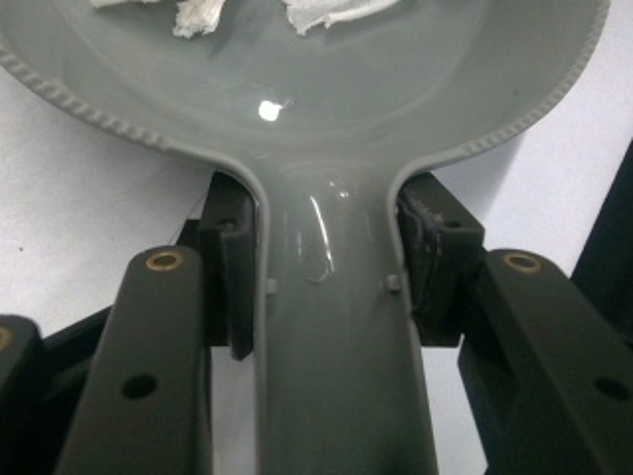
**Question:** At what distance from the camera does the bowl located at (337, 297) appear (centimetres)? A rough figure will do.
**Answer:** 9 cm from the camera.

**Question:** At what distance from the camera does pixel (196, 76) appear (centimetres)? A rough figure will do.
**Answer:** 11 cm from the camera.

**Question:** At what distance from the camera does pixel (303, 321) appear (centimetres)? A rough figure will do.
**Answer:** 9 cm from the camera.

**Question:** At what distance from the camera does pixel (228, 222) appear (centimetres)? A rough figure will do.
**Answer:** 8 cm from the camera.

